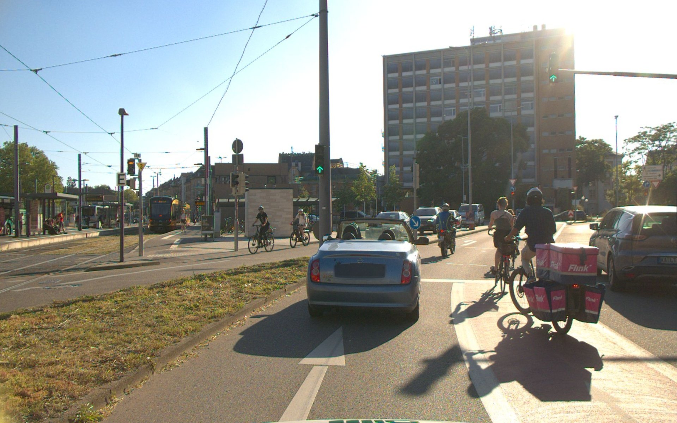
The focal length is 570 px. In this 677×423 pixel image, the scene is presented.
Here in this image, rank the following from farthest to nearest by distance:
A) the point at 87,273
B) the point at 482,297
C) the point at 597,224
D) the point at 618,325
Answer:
the point at 87,273, the point at 597,224, the point at 482,297, the point at 618,325

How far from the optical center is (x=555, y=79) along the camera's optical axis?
16.6 m

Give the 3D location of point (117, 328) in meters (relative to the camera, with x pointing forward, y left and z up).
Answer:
(6.74, 2.68, -1.36)

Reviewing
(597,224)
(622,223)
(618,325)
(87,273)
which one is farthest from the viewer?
(87,273)

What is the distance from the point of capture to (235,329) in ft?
24.4

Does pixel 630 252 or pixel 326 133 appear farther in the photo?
pixel 326 133

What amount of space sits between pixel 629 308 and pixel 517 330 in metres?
2.89

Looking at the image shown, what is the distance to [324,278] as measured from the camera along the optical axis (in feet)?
25.5

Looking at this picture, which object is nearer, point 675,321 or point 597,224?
point 675,321

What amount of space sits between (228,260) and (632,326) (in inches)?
545

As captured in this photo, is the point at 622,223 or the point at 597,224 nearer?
the point at 622,223

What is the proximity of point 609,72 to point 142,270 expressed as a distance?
573 inches

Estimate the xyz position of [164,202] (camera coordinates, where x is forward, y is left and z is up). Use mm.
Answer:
(55527, 17477, 537)

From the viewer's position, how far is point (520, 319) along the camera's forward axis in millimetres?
8317

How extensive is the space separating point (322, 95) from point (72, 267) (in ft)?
31.1

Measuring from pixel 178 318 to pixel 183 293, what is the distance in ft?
6.49

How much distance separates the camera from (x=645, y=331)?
7471mm

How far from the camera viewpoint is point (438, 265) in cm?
1609

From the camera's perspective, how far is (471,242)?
2621 centimetres

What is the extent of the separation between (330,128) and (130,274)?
658cm

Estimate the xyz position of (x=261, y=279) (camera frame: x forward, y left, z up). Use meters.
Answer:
(11.53, 1.68, -1.38)

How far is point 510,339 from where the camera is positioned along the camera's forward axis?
6883mm

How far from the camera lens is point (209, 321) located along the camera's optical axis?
24.2 ft
